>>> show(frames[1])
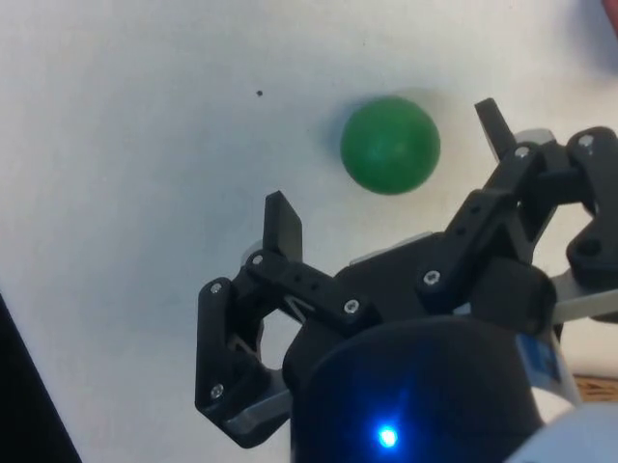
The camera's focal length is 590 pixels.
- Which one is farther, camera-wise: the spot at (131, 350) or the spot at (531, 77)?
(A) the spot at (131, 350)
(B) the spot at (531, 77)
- (A)
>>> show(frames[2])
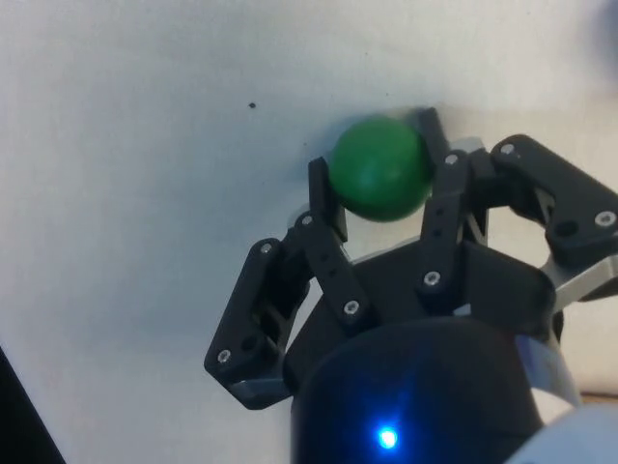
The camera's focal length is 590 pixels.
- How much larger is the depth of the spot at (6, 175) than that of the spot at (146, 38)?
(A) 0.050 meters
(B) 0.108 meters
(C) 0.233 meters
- (A)
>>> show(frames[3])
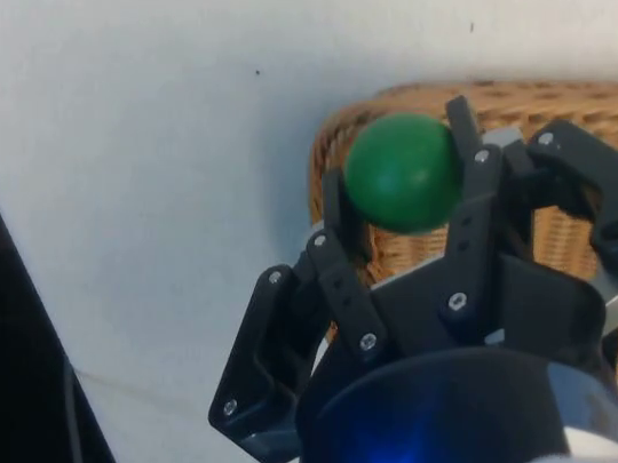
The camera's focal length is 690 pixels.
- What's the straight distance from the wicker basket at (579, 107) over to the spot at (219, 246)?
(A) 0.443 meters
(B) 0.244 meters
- (B)
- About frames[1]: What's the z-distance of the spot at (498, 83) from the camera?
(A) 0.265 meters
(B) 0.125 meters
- (A)
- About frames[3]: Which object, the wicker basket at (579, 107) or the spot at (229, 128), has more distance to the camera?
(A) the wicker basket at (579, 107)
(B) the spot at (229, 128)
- (B)
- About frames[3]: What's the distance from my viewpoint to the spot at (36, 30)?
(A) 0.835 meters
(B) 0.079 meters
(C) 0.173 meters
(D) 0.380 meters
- (D)
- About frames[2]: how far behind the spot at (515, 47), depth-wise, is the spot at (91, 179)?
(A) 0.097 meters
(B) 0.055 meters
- (B)
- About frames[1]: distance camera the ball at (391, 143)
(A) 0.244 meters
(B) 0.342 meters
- (A)
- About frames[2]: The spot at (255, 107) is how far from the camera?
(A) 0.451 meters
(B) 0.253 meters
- (B)
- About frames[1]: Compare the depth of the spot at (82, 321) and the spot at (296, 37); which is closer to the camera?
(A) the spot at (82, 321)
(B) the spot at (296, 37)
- (B)
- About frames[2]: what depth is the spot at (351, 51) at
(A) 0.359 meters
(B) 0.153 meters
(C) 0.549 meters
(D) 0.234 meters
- (D)
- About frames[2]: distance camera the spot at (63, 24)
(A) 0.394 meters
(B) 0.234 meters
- (B)
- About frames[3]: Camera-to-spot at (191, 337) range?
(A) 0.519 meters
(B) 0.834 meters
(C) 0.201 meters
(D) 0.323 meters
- (A)
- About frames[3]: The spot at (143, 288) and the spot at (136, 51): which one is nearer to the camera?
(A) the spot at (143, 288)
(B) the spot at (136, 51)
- (B)
